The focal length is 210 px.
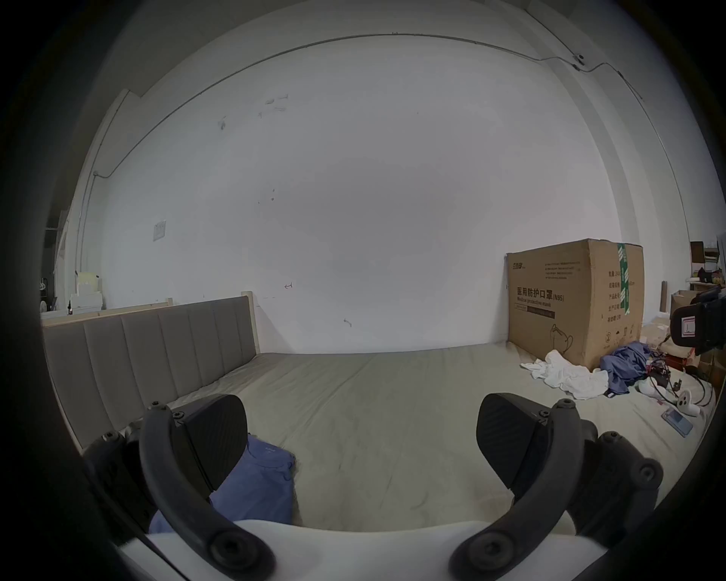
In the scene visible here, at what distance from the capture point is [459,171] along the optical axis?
3.380 ft

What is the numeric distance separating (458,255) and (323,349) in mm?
915

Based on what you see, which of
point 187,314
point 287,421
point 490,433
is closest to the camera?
point 490,433

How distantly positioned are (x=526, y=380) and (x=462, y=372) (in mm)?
265

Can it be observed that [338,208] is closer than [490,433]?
No

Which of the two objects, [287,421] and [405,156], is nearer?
[287,421]

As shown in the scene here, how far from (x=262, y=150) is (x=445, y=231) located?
1.302 meters

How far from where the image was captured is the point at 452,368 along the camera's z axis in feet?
2.638

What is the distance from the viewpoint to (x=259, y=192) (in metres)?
1.179

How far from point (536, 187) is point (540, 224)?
0.249 metres

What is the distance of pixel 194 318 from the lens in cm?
72.7

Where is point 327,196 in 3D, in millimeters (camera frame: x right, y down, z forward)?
(-206, -538, 1132)

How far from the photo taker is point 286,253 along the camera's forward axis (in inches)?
46.43

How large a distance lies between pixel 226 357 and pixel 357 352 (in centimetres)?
70.3

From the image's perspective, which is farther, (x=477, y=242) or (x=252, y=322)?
(x=252, y=322)

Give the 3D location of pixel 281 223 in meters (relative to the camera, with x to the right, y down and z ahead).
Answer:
(-0.483, -0.402, 1.172)

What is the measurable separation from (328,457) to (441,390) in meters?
0.436

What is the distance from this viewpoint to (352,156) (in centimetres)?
110.0

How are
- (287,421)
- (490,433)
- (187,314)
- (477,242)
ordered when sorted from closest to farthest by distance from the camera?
(490,433), (287,421), (187,314), (477,242)

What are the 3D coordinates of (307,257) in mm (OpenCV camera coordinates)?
(-311, -192, 1166)

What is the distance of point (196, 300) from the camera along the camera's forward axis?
127.8cm

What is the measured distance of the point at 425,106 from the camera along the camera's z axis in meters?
1.015

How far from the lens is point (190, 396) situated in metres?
0.591
